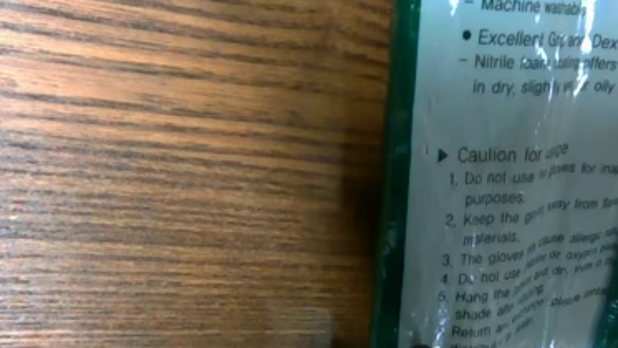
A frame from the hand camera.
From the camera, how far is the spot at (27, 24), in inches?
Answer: The camera is 3.2 in from the spot at (27, 24).
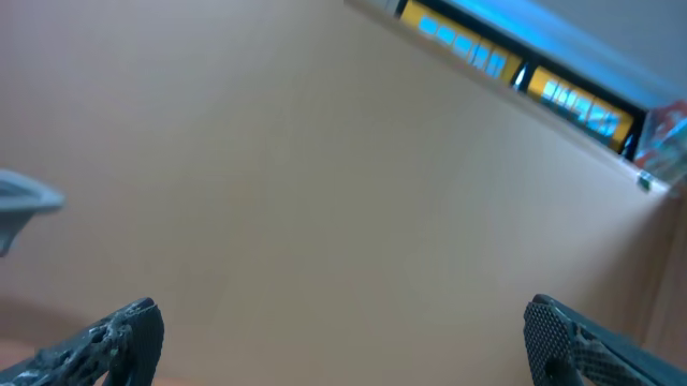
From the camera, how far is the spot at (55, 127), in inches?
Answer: The camera is 21.3 in from the spot at (55, 127).
